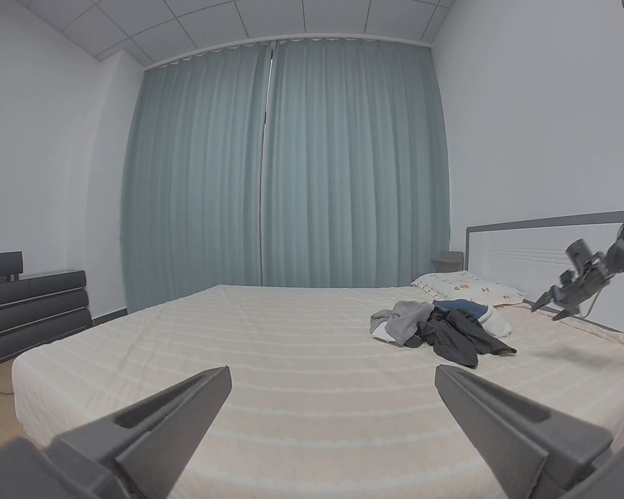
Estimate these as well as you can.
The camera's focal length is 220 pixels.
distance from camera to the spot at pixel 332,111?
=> I'd estimate 1.9 m.
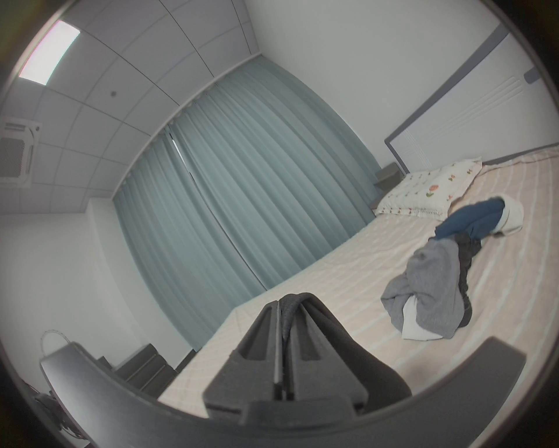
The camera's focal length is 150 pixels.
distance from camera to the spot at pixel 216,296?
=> I'd estimate 1.6 m.
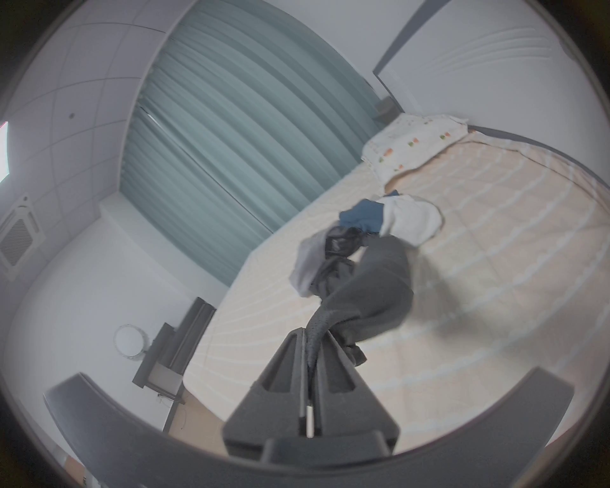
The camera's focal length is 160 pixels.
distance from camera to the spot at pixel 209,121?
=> I'd estimate 1.2 m.
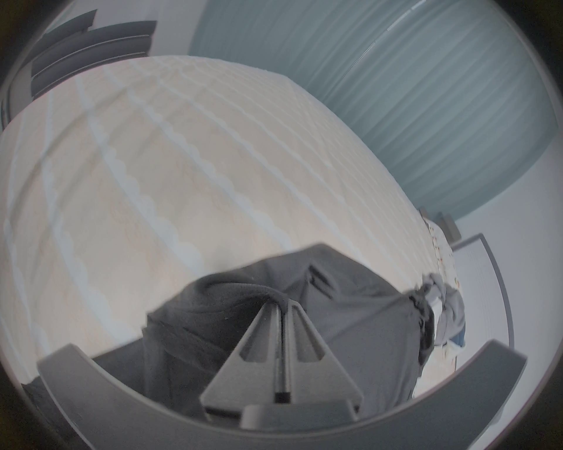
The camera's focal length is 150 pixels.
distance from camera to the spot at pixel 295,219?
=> I'd estimate 0.2 m.
